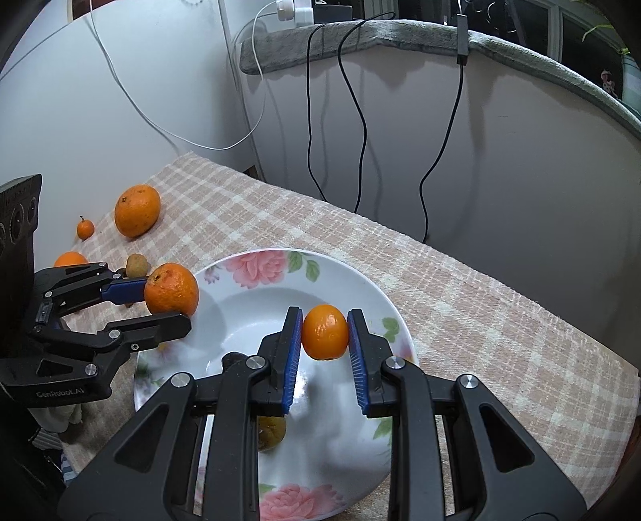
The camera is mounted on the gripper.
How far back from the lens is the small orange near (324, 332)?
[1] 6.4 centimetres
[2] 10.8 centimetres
2

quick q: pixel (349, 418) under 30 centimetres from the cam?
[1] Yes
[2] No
1

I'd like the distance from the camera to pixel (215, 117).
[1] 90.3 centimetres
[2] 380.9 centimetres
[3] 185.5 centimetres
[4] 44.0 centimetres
4

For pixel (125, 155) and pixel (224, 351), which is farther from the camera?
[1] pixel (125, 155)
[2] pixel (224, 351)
1

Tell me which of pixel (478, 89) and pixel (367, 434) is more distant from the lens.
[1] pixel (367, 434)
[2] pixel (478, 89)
2

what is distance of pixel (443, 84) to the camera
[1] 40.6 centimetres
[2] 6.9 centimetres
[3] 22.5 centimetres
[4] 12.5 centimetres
3

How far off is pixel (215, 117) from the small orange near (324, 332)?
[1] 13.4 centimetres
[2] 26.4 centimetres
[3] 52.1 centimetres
3

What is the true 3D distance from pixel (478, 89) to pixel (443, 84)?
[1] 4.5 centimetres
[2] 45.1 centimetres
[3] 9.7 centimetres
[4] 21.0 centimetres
1

